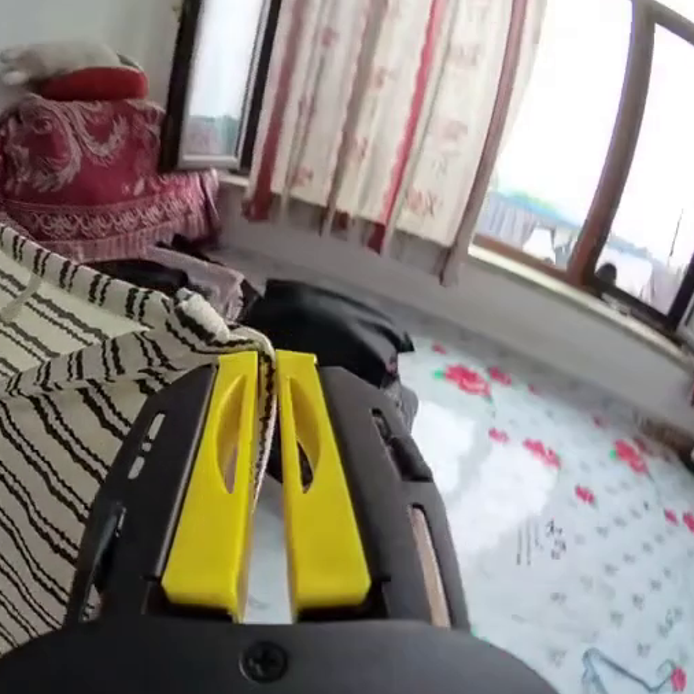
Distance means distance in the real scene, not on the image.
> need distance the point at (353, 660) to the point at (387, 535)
1.0 in.
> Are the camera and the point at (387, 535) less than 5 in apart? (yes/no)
Yes.
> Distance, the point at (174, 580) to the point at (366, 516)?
1.5 in.
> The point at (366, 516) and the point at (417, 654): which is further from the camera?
The point at (366, 516).
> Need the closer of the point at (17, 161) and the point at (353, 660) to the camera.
The point at (353, 660).
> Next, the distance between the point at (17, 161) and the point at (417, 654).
53.8 in.
